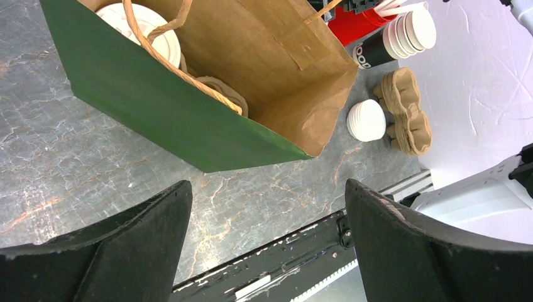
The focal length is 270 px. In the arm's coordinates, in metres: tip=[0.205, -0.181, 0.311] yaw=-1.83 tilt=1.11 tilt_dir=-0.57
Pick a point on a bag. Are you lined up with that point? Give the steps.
Bag: pixel (259, 44)
Where the gripper would land if lowered vertically: (162, 189)
Offset right in the image: about 0.057 m
Offset up in the image: about 0.153 m
Image right, in the arm's axes = (cos(yaw), sin(yaw)) = (cos(-1.83), sin(-1.83)) = (-0.256, -0.967)
Image up, in the arm's axes = (-sin(yaw), cos(yaw)) = (0.967, -0.256)
Move = offset right * image right + offset up * image up = 0.057 * (-0.256, -0.967) + 0.153 * (0.967, -0.256) = (0.133, -0.094) m
Target = tip + move = (0.205, -0.181) + (0.133, -0.094) = (0.338, -0.275) m
Length of the move = sqrt(0.133^2 + (-0.094)^2) = 0.163 m
Lined up (within 0.02 m)? 0.163 >= 0.02, so no
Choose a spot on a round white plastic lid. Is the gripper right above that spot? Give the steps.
Round white plastic lid: pixel (165, 44)
Where the gripper would land if lowered vertically: (162, 189)
Offset right in the image: about -0.030 m
Offset up in the image: about 0.151 m
Image right, in the arm's axes = (cos(yaw), sin(yaw)) = (cos(-1.83), sin(-1.83)) = (-0.256, -0.967)
Image up, in the arm's axes = (-sin(yaw), cos(yaw)) = (0.967, -0.256)
Move = offset right * image right + offset up * image up = -0.030 * (-0.256, -0.967) + 0.151 * (0.967, -0.256) = (0.154, -0.010) m
Target = tip + move = (0.205, -0.181) + (0.154, -0.010) = (0.359, -0.191) m
Length of the move = sqrt(0.154^2 + (-0.010)^2) = 0.154 m
Lined up (within 0.02 m)? 0.154 >= 0.02, so no
